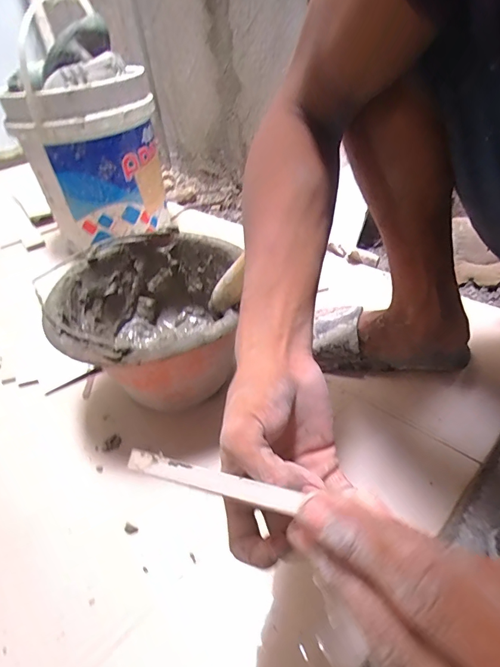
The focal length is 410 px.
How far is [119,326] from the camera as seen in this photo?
58.4 centimetres

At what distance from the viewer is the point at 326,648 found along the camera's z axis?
1.097ft

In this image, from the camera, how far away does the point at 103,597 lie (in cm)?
38.4

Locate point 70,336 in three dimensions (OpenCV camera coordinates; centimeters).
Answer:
(-19.1, 0.3, 43.6)

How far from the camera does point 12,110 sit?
0.729 m

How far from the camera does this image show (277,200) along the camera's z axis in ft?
1.093

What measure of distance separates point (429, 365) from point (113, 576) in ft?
1.508

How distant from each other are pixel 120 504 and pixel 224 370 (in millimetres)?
203

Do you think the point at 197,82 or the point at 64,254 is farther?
the point at 197,82

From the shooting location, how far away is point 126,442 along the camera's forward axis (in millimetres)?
523

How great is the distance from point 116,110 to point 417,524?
2.704 feet

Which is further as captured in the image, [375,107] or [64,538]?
[64,538]

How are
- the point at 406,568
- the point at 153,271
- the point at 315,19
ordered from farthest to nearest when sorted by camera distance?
the point at 153,271 > the point at 315,19 > the point at 406,568

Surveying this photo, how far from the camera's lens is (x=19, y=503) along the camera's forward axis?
473 millimetres

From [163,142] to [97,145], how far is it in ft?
1.993

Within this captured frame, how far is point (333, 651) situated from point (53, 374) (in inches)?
20.06

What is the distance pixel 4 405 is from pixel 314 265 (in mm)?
507

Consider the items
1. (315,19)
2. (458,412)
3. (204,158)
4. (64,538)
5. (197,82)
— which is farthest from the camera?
(204,158)

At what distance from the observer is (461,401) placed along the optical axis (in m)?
0.541

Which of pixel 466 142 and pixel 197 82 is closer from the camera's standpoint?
pixel 466 142

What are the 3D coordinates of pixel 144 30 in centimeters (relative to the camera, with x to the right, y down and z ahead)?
(-31.1, -89.1, 120.5)

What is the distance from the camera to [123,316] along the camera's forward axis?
1.921ft

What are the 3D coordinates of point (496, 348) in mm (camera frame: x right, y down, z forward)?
(374, 22, 622)
